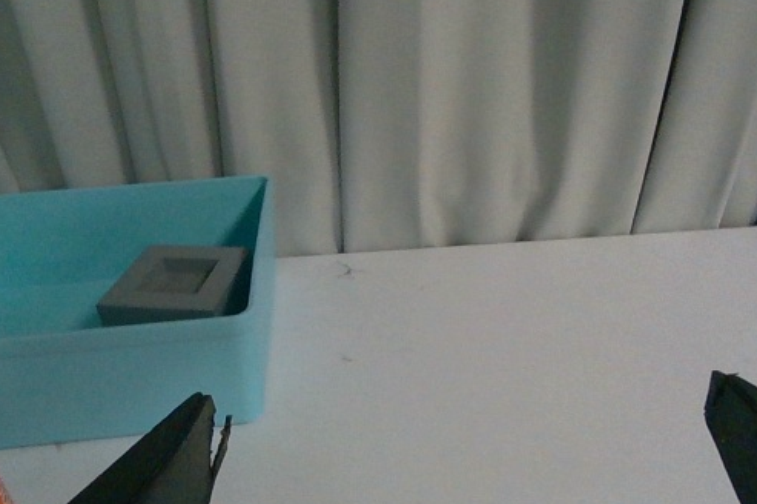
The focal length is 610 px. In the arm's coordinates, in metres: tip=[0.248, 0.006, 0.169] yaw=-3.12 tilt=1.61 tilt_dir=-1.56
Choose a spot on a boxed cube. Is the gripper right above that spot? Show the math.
Boxed cube: at (177, 281)
Going straight down, the gripper lands: below the picture
Error right in the picture: about -0.179 m
Error up in the picture: about 0.341 m
Picture right, in the arm's axes = (cos(yaw), sin(yaw)) = (cos(-3.12), sin(-3.12)) = (-1.000, -0.022)
Picture up, in the arm's axes = (-sin(yaw), cos(yaw)) = (0.022, -1.000)
Move = error right * picture right + error up * picture up = -0.179 * (-1.000, -0.022) + 0.341 * (0.022, -1.000) = (0.187, -0.337) m
New position = tip + move = (0.248, 0.006) + (0.187, -0.337) = (0.435, -0.331) m
Distance to move = sqrt(0.187^2 + (-0.337)^2) = 0.385 m
Lined up (within 0.02 m)? 0.385 >= 0.02, so no
